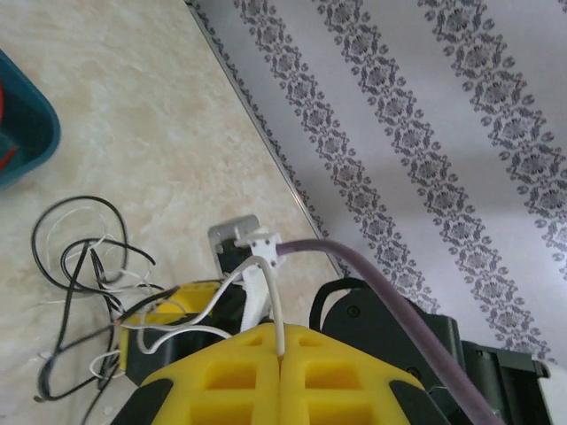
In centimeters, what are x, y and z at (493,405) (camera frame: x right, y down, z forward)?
(12.7, 11.2, 20.3)

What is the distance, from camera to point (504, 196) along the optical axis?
21.18 inches

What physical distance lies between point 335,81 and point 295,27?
0.398ft

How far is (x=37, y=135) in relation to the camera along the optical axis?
30.9 cm

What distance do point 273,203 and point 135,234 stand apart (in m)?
0.25

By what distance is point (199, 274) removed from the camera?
16.77 inches

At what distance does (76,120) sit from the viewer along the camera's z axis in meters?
0.38

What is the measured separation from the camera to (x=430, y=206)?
603 mm

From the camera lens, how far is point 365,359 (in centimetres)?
7.2

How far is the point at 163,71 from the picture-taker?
0.51 meters

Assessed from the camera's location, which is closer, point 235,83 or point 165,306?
point 165,306

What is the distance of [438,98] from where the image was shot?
54.3 centimetres

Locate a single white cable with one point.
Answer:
[272, 290]

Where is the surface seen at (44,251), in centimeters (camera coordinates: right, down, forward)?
(-21.2, 3.3, 31.4)

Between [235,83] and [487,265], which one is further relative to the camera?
[235,83]

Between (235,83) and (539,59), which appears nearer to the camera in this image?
(539,59)

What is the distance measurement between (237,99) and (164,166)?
0.24 m

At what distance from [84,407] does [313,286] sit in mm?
366
